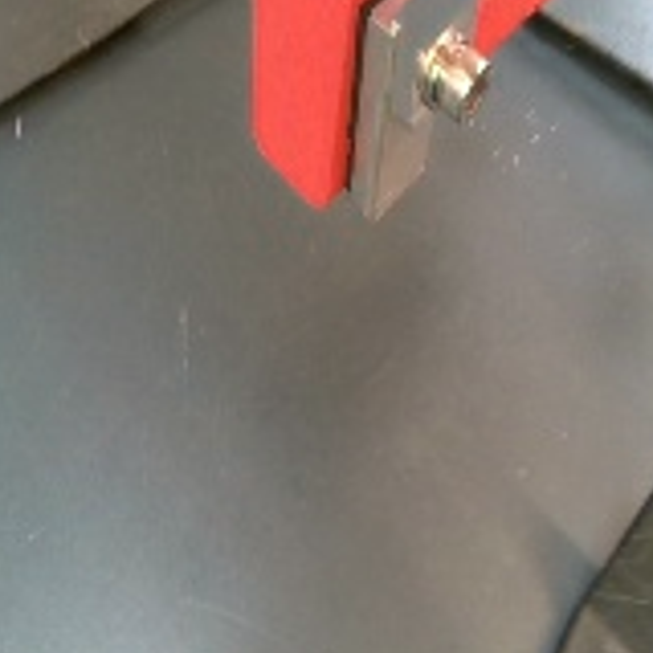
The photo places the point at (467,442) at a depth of 18.2 cm.
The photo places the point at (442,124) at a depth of 23.5 cm.
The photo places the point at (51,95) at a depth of 22.1 cm.
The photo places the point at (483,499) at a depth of 17.5 cm.
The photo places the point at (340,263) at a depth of 20.3 cm.
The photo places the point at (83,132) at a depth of 21.5 cm.
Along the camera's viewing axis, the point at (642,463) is 18.5 cm out.
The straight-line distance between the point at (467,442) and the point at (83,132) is 14.8 cm.
